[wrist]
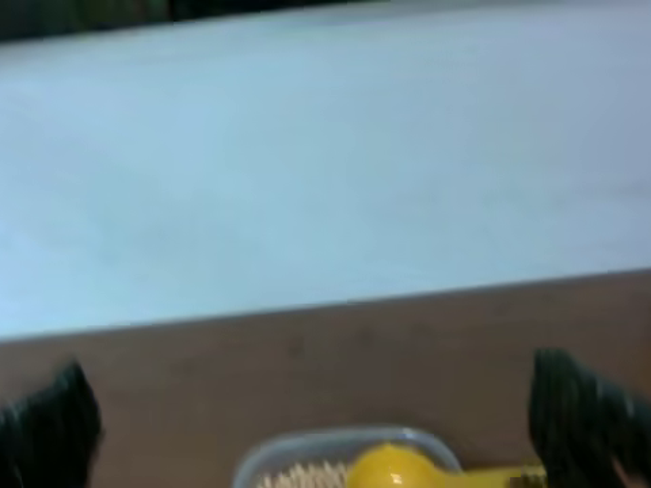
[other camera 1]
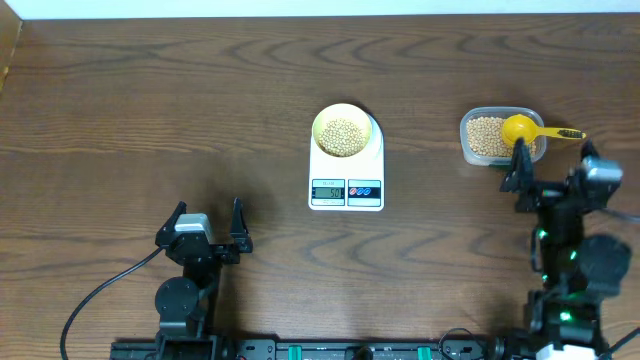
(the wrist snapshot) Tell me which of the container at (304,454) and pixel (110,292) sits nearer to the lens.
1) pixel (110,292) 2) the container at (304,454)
2

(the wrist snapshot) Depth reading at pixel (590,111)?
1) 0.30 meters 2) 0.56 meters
2

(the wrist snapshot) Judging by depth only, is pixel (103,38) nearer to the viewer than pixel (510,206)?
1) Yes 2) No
1

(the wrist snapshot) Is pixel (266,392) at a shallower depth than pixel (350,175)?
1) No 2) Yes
2

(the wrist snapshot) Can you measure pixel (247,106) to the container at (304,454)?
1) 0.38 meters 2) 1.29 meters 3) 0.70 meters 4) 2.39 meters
1

